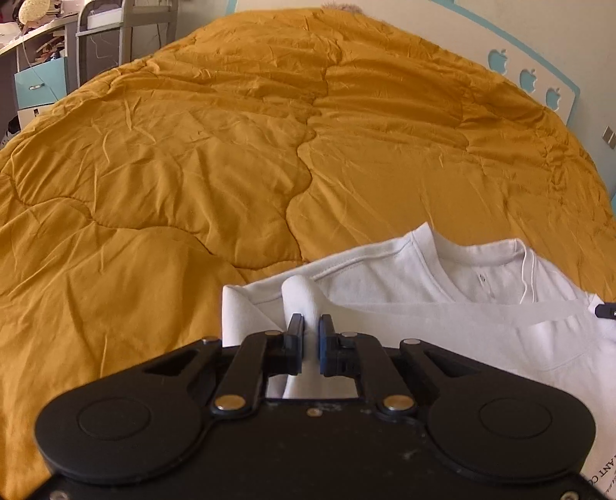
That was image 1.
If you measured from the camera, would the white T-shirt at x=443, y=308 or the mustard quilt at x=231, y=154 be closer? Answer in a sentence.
In the depth comparison of the white T-shirt at x=443, y=308 and the mustard quilt at x=231, y=154, the closer one is the white T-shirt.
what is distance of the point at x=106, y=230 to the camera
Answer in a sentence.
In this image, the depth of the point at x=106, y=230 is roughly 17 cm.
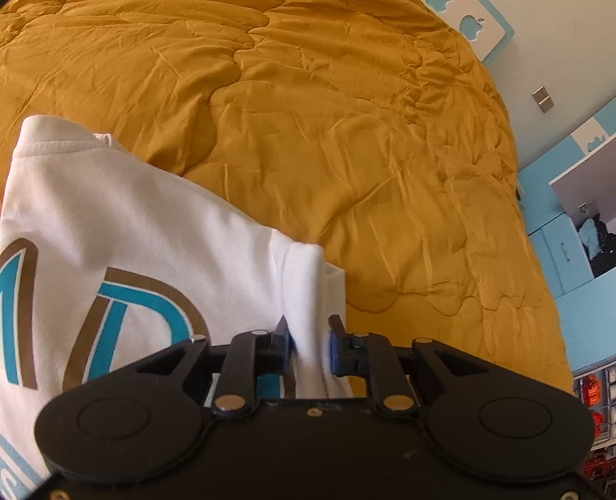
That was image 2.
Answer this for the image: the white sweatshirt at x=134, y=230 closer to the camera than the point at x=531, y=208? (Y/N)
Y.
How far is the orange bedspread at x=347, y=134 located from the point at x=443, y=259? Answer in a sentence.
The vector from the orange bedspread at x=347, y=134 to the point at x=443, y=259 has a length of 17 cm.
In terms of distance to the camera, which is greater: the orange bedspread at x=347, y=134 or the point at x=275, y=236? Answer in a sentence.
In this photo, of the orange bedspread at x=347, y=134 and the point at x=275, y=236, the more distant one is the orange bedspread at x=347, y=134.
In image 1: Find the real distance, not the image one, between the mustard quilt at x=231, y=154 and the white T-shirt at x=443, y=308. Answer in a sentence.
The direct distance between the mustard quilt at x=231, y=154 and the white T-shirt at x=443, y=308 works out to 26 cm.
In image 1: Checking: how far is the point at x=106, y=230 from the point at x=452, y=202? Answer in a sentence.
From the point at x=106, y=230 to the point at x=452, y=202 it is 39 cm.
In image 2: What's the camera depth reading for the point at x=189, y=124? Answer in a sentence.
The camera sees the point at x=189, y=124 at a depth of 19 cm.
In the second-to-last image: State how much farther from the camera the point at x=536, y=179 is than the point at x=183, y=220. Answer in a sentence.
From the viewpoint, the point at x=536, y=179 is farther than the point at x=183, y=220 by approximately 35 cm.
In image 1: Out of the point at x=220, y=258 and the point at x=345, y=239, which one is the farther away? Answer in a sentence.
Comparing the point at x=345, y=239 and the point at x=220, y=258, the more distant object is the point at x=345, y=239.
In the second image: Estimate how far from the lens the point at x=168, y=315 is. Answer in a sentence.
The point at x=168, y=315 sits 13 cm from the camera.
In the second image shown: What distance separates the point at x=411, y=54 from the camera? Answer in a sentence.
The distance from the camera to the point at x=411, y=54 is 50 cm.
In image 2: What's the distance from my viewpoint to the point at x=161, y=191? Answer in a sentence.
The point at x=161, y=191 lies at roughly 15 cm from the camera.
